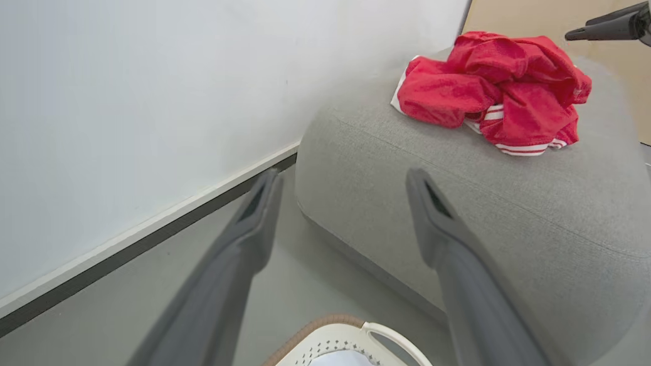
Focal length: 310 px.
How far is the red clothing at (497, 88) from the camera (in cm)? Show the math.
Actual size ≈ 13.7 cm
Opposite edges: (480, 133), (516, 38)
Size in the image = √((516 - 480)² + (133 - 38)²) = 102 px
Depth = focal length × actual size / size in the image = 310 × 13.7 / 102 = 41.6 cm
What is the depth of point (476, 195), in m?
0.415
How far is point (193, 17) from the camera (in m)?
0.508
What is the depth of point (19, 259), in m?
0.441
